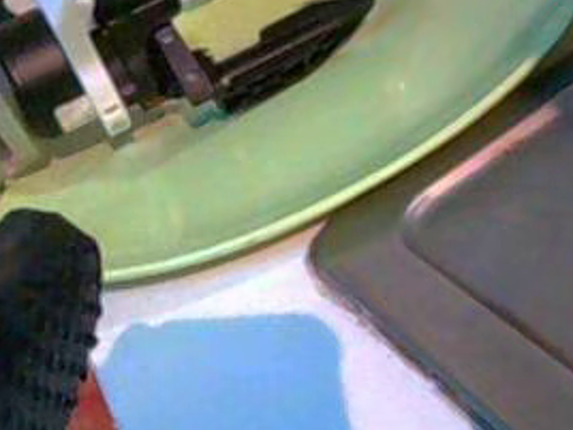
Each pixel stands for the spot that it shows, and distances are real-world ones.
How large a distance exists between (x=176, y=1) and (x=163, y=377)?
0.139 meters

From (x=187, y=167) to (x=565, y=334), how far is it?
172 mm

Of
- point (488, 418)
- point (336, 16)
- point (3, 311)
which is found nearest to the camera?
point (3, 311)

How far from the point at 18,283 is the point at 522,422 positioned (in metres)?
0.116

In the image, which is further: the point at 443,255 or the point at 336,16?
the point at 336,16

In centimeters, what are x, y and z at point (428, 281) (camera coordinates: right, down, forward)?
(3.6, 1.6, 21.6)

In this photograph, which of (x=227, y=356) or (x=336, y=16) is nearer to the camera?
(x=227, y=356)

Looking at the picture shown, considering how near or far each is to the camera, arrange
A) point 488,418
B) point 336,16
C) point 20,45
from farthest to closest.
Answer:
point 336,16 → point 20,45 → point 488,418

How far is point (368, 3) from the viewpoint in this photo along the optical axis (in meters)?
0.354

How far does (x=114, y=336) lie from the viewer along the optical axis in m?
0.269

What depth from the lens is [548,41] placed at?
0.813 ft

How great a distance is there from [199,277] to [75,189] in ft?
0.310

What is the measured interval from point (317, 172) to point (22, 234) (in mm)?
183

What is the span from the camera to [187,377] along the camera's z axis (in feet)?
0.779

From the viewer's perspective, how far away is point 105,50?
0.997 feet

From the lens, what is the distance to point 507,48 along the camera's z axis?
273mm

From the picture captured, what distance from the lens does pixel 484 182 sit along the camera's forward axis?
0.237 metres

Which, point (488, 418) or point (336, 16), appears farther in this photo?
point (336, 16)

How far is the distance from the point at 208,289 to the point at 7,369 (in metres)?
0.186

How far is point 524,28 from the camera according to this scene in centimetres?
27.3

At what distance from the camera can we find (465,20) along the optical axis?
0.308m

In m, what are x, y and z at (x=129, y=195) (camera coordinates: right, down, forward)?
(-0.057, -0.007, 0.319)

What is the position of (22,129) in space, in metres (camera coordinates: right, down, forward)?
(-0.092, -0.030, 0.309)
